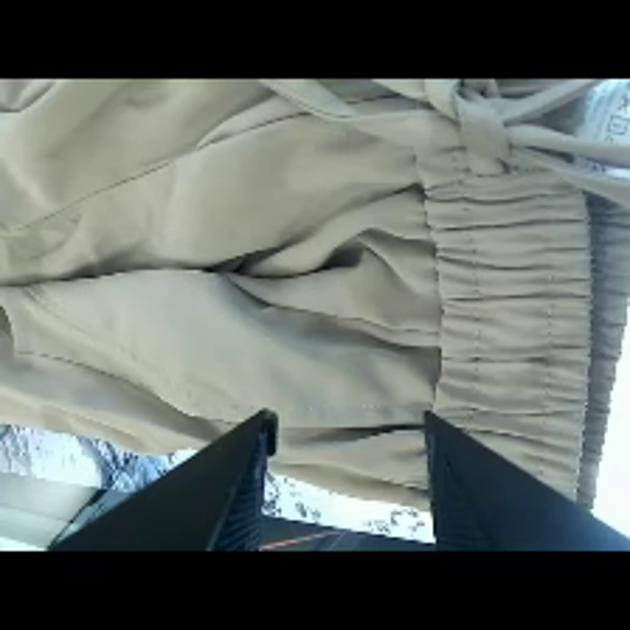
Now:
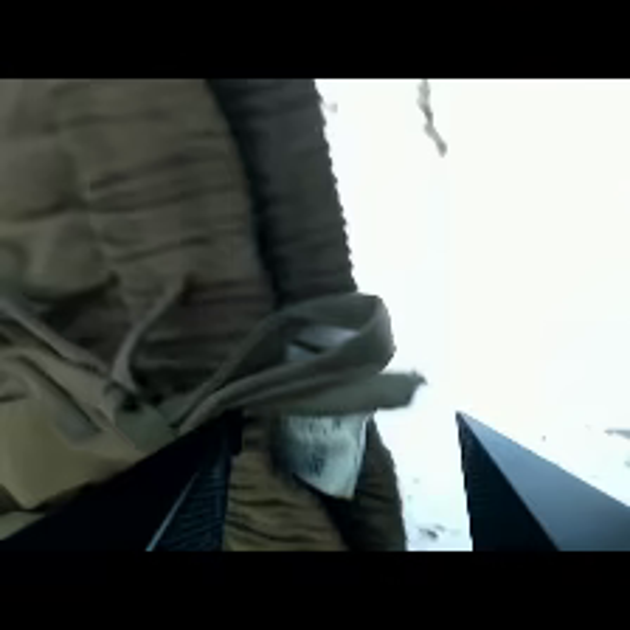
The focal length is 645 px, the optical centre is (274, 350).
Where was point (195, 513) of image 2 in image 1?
on the gripper
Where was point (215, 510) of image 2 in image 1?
on the gripper
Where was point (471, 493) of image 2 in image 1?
on the gripper
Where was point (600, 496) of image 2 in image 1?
on the gripper
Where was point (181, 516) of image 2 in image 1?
on the gripper
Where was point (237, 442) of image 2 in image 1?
on the gripper
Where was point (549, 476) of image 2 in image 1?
on the gripper
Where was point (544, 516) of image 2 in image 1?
on the gripper
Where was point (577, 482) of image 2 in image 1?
on the gripper
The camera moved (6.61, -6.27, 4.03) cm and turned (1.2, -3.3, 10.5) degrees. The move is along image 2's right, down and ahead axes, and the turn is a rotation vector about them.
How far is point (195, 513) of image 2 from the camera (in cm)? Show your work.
Same point in image 1: it moves with the camera, so can't triangulate
Depth ≈ 13.3 cm
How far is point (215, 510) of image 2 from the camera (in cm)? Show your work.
Same point in image 1: it moves with the camera, so can't triangulate
Depth ≈ 14.9 cm
